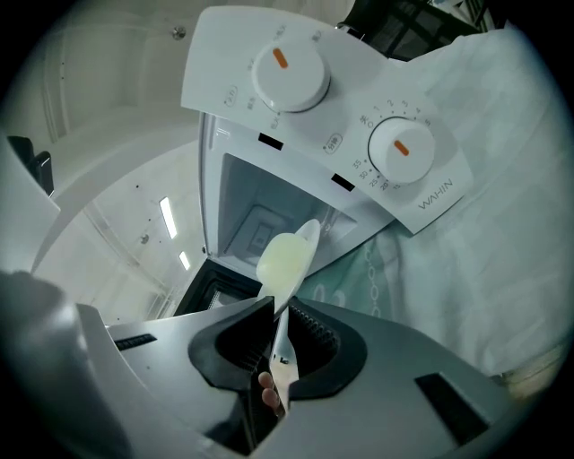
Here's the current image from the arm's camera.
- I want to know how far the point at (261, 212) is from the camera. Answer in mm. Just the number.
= 499
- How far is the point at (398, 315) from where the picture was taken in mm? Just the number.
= 100
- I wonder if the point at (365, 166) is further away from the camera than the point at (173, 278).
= no
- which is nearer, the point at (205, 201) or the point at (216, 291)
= point at (205, 201)
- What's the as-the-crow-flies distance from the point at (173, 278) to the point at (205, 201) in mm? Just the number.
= 5560
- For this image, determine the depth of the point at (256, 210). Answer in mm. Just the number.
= 489
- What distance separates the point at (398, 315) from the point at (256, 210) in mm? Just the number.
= 474
